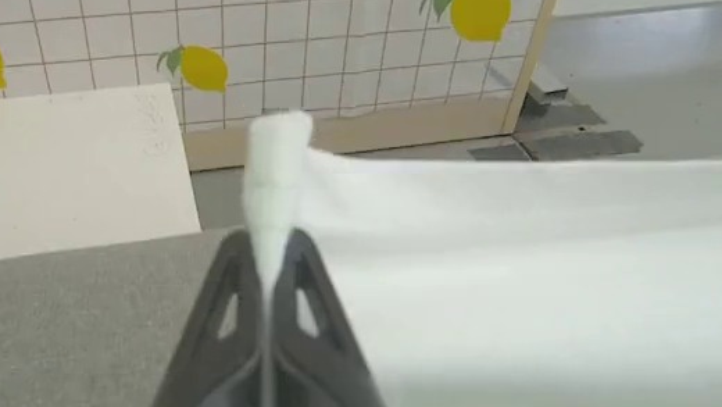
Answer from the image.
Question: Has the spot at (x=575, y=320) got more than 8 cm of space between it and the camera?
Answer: yes

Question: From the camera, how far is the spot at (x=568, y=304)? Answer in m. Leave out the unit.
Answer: 0.205

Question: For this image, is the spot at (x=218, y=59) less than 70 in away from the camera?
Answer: yes

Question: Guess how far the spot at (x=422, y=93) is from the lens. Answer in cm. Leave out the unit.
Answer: 89.6

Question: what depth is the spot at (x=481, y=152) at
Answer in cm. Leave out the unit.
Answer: 95.8

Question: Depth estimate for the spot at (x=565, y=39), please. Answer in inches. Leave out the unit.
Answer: 47.4

